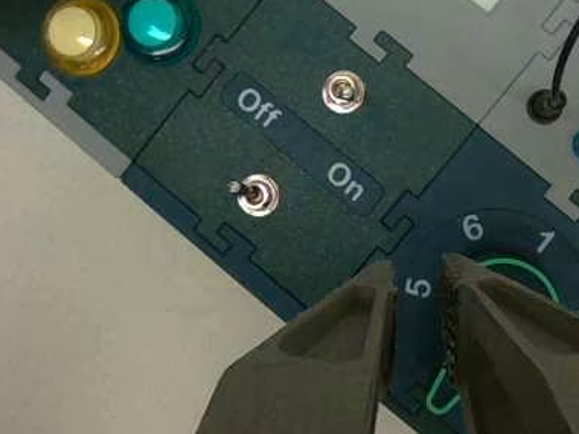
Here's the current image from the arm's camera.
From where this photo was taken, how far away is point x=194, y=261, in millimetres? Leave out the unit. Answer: 372
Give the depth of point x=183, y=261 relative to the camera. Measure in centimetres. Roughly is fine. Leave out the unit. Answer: 37
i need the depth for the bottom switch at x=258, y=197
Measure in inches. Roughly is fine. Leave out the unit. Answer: 11
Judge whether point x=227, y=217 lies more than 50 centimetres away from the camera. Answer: Nope
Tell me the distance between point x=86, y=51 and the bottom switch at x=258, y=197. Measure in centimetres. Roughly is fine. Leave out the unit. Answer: 9
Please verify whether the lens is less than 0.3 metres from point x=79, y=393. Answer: Nope
